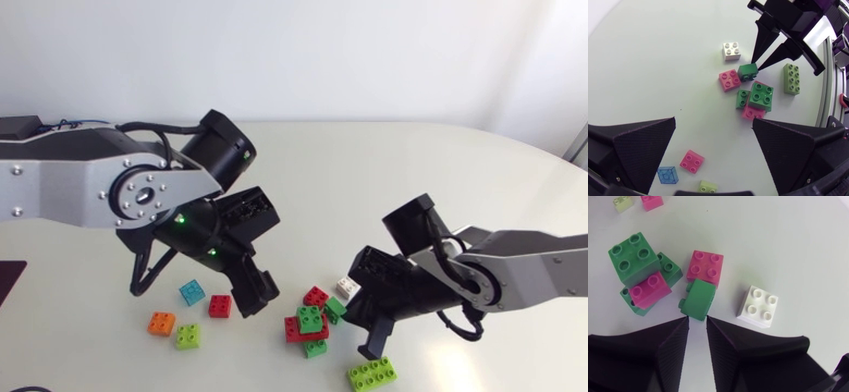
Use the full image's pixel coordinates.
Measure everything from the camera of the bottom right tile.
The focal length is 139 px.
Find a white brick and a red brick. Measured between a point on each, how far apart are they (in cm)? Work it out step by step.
White brick: pixel (758, 307), depth: about 11.7 cm
Red brick: pixel (705, 267), depth: about 13.3 cm
Offset across the image: about 6.1 cm
Depth offset = 13.3 - 11.7 = 1.6 cm
Total distance = sqrt(offset across the image^2 + depth offset^2) = sqrt(6.1^2 + 1.6^2) = 6.3 cm
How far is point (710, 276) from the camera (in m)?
0.126
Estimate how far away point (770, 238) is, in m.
0.167
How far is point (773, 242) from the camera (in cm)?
16.5
